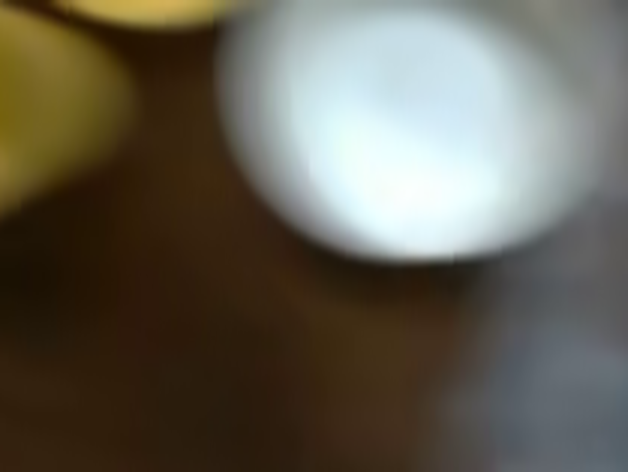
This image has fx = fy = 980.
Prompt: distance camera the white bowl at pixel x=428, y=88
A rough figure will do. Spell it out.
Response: thirty-eight centimetres

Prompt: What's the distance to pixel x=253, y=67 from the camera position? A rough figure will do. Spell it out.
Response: thirty-nine centimetres

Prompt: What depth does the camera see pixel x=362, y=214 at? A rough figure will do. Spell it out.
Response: thirty-eight centimetres

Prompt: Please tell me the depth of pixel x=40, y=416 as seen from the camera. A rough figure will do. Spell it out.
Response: forty-four centimetres

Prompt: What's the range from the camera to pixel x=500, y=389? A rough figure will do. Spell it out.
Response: thirty-nine centimetres

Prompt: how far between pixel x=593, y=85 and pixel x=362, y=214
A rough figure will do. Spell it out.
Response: ten centimetres

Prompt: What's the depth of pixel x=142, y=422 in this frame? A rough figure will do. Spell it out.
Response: forty-three centimetres

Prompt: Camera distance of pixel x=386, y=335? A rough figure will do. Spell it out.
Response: forty centimetres

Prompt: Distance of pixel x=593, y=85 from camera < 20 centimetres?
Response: no

